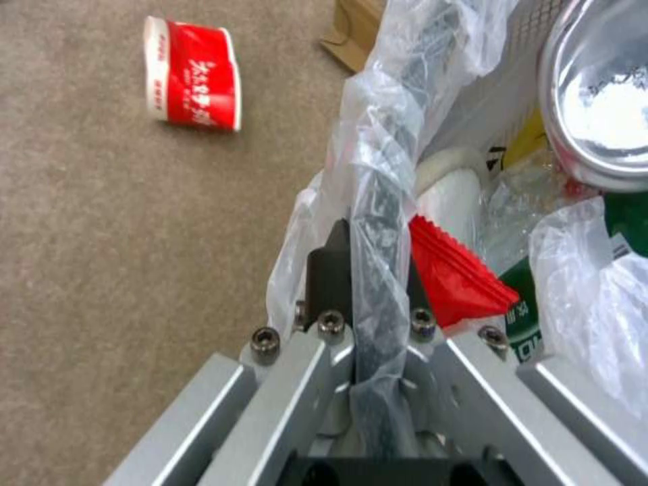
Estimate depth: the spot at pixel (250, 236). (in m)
0.391

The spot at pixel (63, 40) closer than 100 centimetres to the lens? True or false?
True

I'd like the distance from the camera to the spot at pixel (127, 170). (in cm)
39.5

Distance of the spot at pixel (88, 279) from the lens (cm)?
34.4

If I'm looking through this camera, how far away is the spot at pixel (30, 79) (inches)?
16.5

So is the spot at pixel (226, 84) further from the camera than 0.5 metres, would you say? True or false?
False

